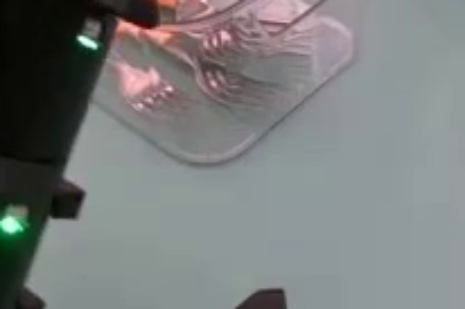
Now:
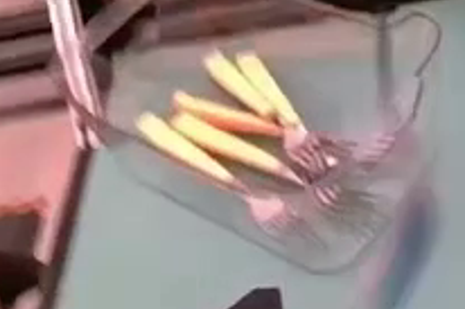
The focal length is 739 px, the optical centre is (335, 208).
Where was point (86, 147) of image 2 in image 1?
out of view
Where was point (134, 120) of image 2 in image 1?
out of view
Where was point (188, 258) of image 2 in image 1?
hidden
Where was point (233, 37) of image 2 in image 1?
out of view
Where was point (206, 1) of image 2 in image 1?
out of view
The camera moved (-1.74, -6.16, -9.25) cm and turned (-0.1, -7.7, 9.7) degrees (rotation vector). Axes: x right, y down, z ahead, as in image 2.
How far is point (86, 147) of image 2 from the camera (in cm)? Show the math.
Match in image 1: out of view, so can't triangulate
Depth ≈ 63.4 cm
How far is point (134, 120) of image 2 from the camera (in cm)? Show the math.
Match in image 1: out of view, so can't triangulate
Depth ≈ 63.4 cm
